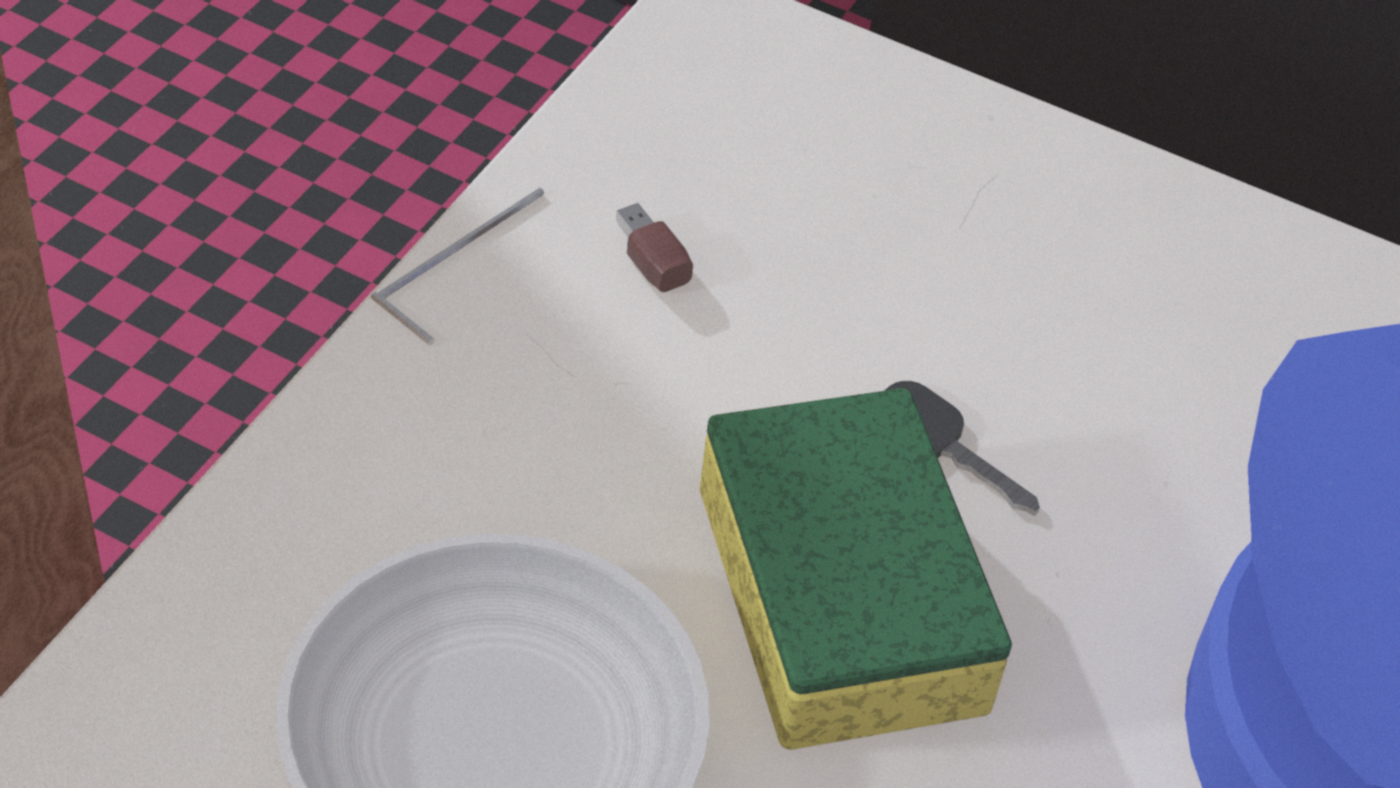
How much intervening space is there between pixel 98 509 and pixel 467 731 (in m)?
0.941

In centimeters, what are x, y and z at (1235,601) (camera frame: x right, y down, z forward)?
(14.3, 5.6, 62.1)

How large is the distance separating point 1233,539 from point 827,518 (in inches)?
5.18

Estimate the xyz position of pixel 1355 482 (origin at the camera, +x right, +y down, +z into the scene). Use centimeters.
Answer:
(15.2, 2.1, 54.0)

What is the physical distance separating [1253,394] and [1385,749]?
0.194 metres

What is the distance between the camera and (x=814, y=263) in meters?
0.741

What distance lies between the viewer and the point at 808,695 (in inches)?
23.68

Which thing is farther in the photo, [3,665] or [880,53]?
[3,665]

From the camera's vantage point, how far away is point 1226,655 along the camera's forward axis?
610mm

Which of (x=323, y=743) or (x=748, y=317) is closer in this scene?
(x=323, y=743)

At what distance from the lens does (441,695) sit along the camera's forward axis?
2.031 ft

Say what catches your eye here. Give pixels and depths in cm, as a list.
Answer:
- hex key (440, 258): 72.7 cm
- sponge (851, 568): 62.1 cm

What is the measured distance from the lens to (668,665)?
0.617m

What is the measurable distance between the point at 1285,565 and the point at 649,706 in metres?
0.168

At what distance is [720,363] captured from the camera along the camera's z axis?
710 millimetres

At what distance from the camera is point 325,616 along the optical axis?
612mm

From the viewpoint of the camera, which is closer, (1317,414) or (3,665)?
(1317,414)

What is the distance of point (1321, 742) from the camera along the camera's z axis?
593 mm
